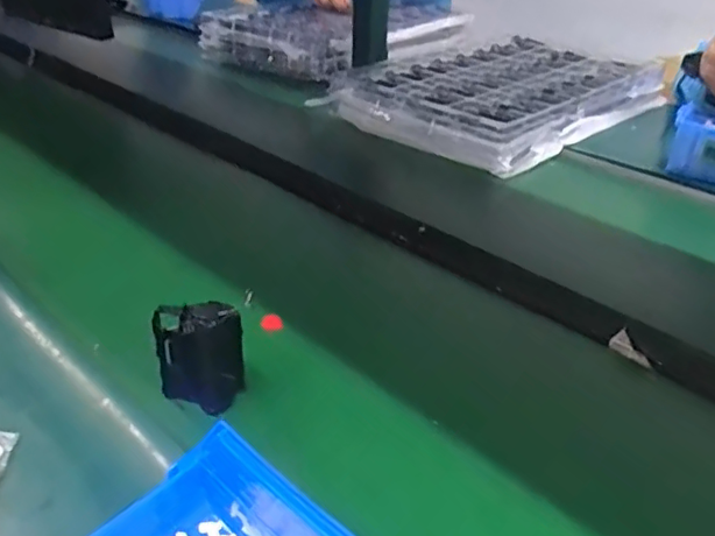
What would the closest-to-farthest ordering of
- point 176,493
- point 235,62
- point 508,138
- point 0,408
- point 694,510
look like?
1. point 176,493
2. point 0,408
3. point 694,510
4. point 508,138
5. point 235,62

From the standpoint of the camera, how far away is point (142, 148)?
1.070 m

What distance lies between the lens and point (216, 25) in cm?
123.3

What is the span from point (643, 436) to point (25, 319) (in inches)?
19.19

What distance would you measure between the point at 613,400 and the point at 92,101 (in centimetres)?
89.4

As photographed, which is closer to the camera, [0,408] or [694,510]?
[0,408]

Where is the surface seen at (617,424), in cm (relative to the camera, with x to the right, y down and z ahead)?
(20.6, 12.4, 51.8)

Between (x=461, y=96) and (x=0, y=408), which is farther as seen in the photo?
(x=461, y=96)

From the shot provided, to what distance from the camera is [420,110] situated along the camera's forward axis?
2.913 ft

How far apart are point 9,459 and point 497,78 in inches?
32.95

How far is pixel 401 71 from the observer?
102.4cm

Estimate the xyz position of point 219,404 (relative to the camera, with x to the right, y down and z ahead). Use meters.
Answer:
(-0.096, 0.096, 0.457)

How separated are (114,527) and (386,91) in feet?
2.406

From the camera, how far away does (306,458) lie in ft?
1.417

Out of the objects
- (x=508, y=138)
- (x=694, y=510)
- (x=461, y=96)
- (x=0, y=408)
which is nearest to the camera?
(x=0, y=408)

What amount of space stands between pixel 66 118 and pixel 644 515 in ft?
3.166

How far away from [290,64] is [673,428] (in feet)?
2.733

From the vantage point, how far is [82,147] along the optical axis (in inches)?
42.50

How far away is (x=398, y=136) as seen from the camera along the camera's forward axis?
880mm

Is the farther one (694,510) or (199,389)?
(694,510)

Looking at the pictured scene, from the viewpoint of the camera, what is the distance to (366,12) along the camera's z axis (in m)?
1.029

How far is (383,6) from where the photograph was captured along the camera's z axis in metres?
1.024

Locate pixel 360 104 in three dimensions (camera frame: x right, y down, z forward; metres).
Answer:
(0.004, -0.234, 0.937)
